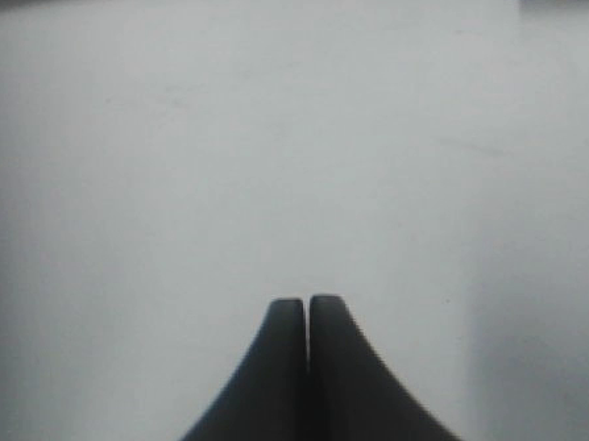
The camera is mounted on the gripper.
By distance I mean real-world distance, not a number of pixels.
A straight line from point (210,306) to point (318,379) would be 143 millimetres long.
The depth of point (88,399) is 236 millimetres.
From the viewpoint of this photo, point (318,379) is 91 millimetres away.
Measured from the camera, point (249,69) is 258 millimetres away.
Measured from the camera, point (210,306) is 230 millimetres away.
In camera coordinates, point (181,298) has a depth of 234 millimetres.
